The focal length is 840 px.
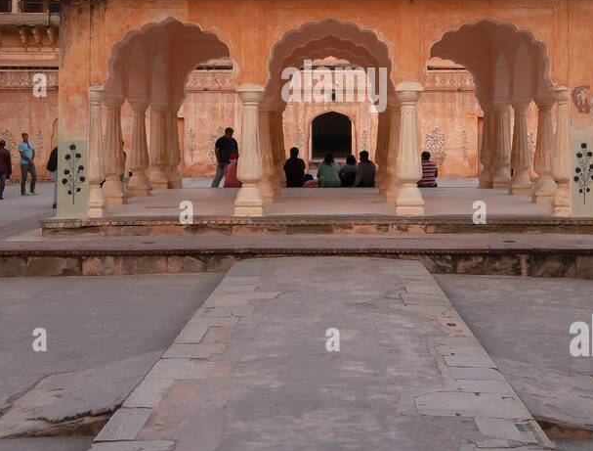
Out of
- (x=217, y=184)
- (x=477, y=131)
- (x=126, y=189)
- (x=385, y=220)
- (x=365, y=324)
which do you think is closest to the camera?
(x=365, y=324)

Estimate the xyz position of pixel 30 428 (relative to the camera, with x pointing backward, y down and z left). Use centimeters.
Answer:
(-485, 110, 145)

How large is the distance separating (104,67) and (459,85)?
15.7 metres

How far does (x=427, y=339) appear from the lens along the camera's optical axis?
5.91 meters

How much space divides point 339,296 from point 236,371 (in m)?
2.37

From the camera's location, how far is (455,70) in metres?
24.9

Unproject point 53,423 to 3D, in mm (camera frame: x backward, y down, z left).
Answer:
(-4903, 1080, 1343)

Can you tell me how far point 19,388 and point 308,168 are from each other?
2124cm

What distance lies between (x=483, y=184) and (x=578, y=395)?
40.6 feet

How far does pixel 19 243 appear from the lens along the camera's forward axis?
10.6 m

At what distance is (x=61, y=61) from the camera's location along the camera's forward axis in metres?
11.2

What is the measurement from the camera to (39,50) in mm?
28949

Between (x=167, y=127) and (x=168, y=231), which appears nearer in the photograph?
(x=168, y=231)

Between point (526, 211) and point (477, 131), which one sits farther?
point (477, 131)

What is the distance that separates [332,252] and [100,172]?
3.72m

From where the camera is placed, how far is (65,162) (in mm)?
11391

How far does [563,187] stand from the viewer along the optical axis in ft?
37.5

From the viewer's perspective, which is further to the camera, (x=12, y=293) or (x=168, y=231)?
(x=168, y=231)

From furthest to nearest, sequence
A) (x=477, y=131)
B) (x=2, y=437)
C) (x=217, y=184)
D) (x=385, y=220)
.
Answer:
1. (x=477, y=131)
2. (x=217, y=184)
3. (x=385, y=220)
4. (x=2, y=437)

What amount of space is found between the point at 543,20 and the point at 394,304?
613 centimetres

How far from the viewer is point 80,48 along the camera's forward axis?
37.8 feet

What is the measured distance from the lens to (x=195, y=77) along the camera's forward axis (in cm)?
2518

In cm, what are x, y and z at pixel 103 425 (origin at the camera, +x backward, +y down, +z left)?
(-489, 109, 107)
